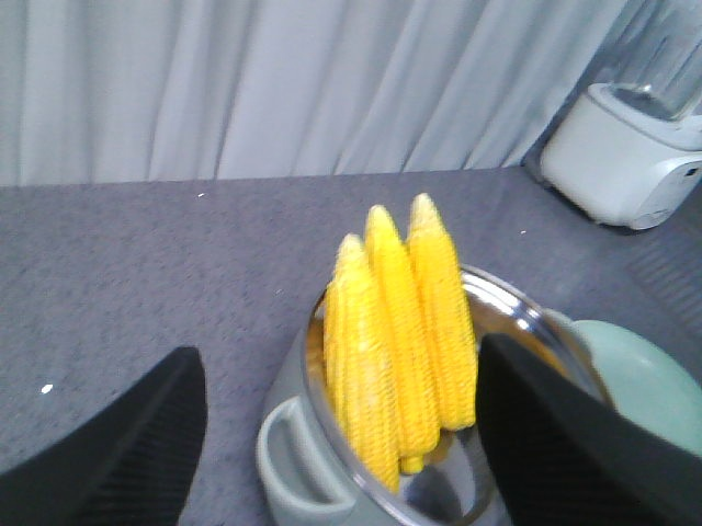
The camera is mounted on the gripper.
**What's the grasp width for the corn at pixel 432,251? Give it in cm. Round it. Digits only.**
4

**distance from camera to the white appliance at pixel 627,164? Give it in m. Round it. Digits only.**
0.83

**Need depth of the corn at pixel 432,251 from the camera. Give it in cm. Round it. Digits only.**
43

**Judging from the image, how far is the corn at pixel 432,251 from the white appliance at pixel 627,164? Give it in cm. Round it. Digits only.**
56

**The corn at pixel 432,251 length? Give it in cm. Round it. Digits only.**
19

